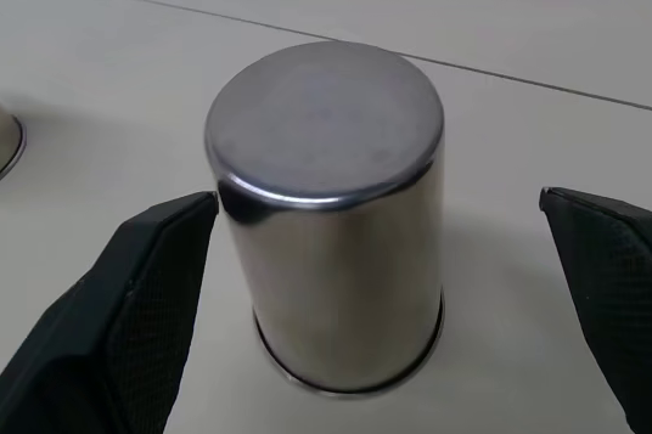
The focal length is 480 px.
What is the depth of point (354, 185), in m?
0.084
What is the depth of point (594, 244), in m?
0.082
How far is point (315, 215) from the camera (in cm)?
8.4
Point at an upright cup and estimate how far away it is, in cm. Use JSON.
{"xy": [329, 217], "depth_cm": 8.4}
